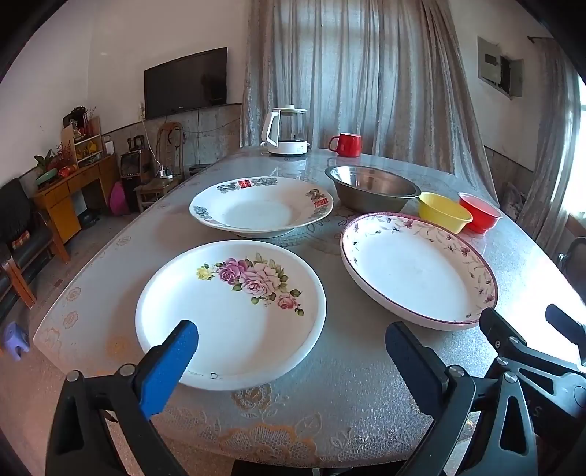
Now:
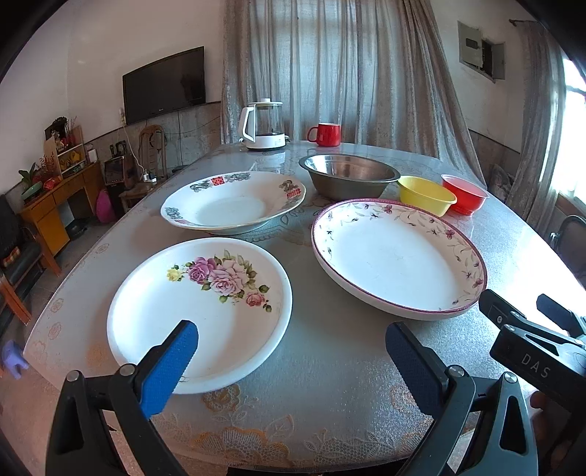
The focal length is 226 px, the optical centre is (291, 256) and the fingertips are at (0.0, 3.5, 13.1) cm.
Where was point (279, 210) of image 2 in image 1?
[308, 218]
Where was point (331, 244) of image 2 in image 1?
[357, 254]
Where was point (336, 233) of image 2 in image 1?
[361, 244]
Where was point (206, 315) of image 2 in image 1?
[237, 315]
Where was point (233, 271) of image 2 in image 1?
[264, 274]
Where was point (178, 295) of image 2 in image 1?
[208, 293]
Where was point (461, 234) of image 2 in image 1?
[475, 252]
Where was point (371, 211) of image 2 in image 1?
[393, 224]
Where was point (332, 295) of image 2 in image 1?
[358, 303]
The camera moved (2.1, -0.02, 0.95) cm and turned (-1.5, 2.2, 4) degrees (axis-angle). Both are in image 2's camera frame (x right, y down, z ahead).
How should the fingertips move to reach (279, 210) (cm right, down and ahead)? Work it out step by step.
In image 1: (308, 218)
Lens distortion: small
Corrected for the turn = (308, 218) rotated by (1.5, -2.2, -4) degrees = (296, 211)
Disparity in x = 296 − 279 = 17 px
Pixels from centre = 296 − 291 = 5 px
Depth = (focal length × move right − pixels from centre × move ahead) / disparity = (226 × 2.1 − 5 × 0.95) / 17 = (474.6 − 4.75) / 17 = 469.85 / 17 = 27.6 cm
Right of the camera = (x − centre x) × depth / focal length = (279 − 291) × 27.6 / 226 = -1.5 cm
Down from the camera = (y − centre y) × depth / focal length = (210 − 256) × 27.6 / 226 = -5.6 cm
Offset = (right, down, depth) − fingertips = (-1.5, -5.6, 27.6) − (0.0, 3.5, 13.1) = (-1.5, -9.1, 14.5) cm
Would closing now pinch that exact spot? no
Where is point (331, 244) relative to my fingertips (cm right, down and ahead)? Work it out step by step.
In image 1: (357, 254)
Lens distortion: too large to triangulate
Depth ≈ 24.2 cm
Right of the camera = (x − centre x) × depth / focal length = (331 − 291) × 24.2 / 226 = 4.3 cm
Down from the camera = (y − centre y) × depth / focal length = (244 − 256) × 24.2 / 226 = -1.3 cm
Offset = (right, down, depth) − fingertips = (4.3, -1.3, 24.2) − (0.0, 3.5, 13.1) = (4.3, -4.8, 11.1) cm
Would closing now pinch that exact spot? no
